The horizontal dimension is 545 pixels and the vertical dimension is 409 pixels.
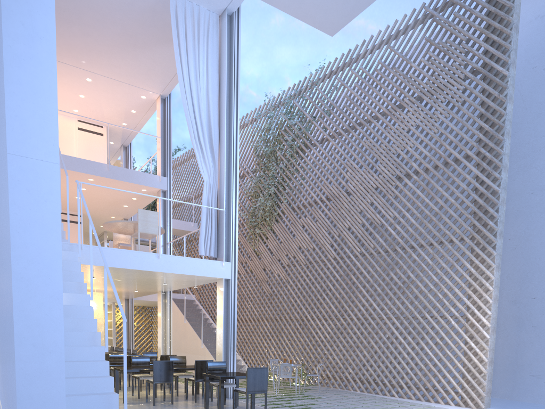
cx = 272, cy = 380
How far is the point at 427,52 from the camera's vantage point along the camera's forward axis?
4581 mm

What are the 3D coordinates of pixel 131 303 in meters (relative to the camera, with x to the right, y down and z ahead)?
(-2.44, -1.33, 7.55)

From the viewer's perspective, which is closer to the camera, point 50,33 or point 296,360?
point 50,33

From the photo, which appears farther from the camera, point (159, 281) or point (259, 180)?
point (259, 180)

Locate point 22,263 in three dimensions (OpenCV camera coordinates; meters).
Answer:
(-1.05, -0.49, 1.83)

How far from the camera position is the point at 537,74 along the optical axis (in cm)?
466

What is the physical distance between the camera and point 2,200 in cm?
224

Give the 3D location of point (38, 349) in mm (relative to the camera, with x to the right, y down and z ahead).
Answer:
(-1013, -134, 1892)

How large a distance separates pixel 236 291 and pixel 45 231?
2712 mm

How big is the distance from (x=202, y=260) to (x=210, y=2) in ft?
7.74

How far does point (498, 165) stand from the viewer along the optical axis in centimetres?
403

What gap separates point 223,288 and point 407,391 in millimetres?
2301

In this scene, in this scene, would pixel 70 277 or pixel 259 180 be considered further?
pixel 259 180

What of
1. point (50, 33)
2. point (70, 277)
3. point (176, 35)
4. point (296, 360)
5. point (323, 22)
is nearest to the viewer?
point (50, 33)

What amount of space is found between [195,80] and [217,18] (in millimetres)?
672

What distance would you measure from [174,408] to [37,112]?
8.18 ft

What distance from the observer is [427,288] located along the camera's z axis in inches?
233

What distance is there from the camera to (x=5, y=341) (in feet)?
8.71

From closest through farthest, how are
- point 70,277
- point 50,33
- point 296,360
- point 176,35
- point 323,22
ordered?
1. point 50,33
2. point 70,277
3. point 176,35
4. point 323,22
5. point 296,360

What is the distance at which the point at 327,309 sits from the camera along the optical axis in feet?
18.9

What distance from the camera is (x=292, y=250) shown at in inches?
244

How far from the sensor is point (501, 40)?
13.0ft

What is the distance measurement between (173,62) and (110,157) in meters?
3.31
